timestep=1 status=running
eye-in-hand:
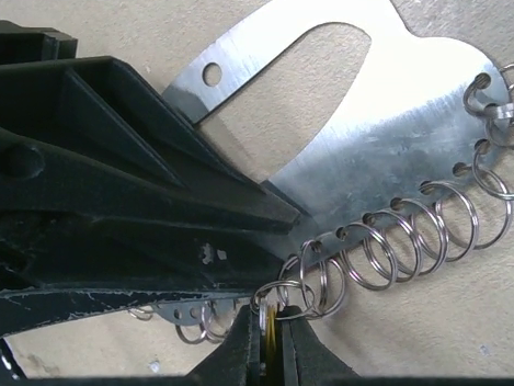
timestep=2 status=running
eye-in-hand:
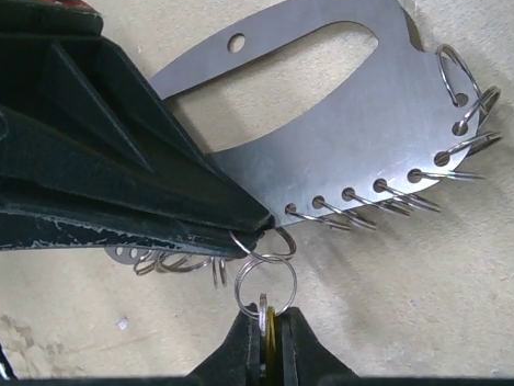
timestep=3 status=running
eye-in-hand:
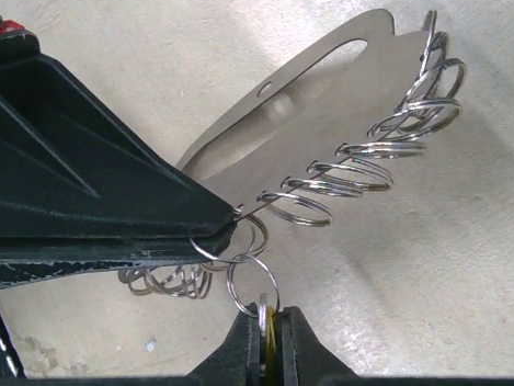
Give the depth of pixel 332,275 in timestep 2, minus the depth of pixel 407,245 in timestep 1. 3.1 cm
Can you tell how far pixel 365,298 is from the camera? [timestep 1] 15.4 cm
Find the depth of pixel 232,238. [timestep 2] 14.5 cm
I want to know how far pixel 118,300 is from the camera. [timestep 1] 13.4 cm
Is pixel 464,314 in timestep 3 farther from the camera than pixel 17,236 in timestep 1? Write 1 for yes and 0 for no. 1
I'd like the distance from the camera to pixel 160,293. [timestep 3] 23.9 cm
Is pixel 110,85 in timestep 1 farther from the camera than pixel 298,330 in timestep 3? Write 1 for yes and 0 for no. 1
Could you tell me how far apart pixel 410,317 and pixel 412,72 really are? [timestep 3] 9.3 cm
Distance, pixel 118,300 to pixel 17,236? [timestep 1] 3.2 cm
